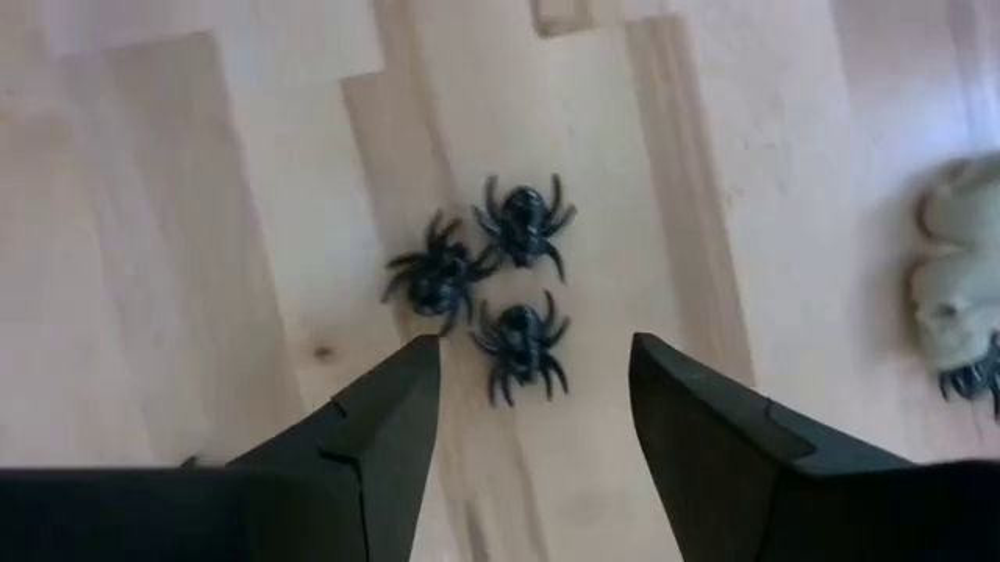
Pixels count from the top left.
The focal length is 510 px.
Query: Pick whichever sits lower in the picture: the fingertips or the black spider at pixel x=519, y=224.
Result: The fingertips
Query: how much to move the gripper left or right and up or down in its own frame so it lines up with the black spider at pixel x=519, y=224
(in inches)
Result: left: 0.2 / up: 0.8
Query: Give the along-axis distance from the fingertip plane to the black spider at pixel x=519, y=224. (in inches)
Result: 1.7
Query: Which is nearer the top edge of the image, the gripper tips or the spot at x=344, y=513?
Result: The gripper tips
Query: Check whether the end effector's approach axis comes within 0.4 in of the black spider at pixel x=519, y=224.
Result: No
